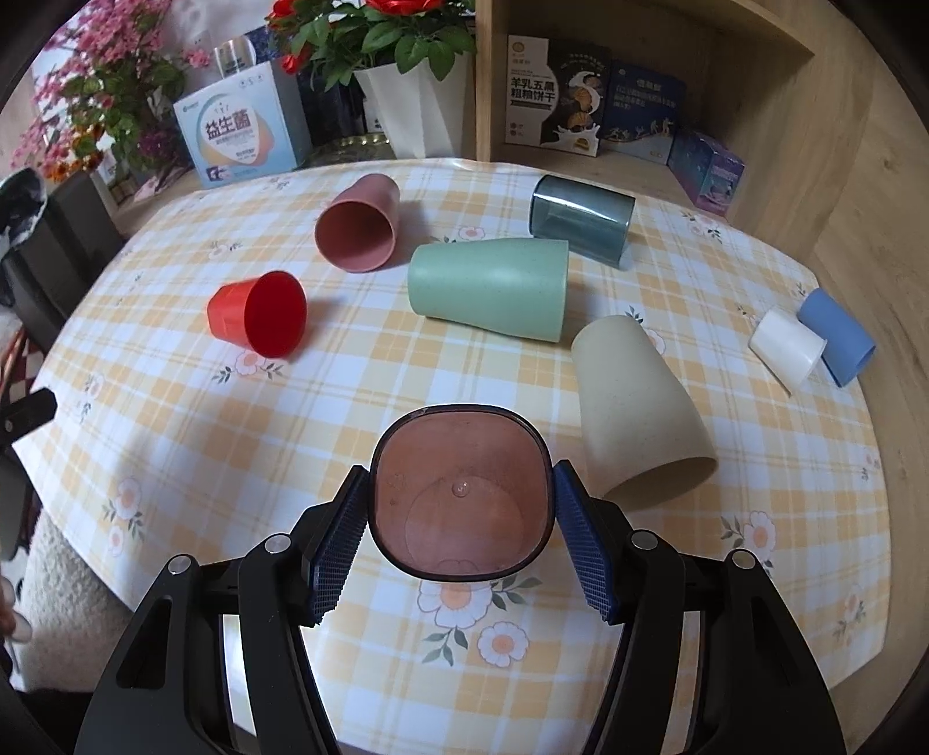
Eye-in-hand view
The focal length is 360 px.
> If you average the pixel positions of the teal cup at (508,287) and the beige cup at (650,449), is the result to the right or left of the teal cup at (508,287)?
right
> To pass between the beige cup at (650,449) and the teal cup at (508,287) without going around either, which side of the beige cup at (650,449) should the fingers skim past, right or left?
left
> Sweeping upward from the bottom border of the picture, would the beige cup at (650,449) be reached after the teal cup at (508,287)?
no
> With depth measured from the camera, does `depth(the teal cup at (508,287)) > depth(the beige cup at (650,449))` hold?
yes
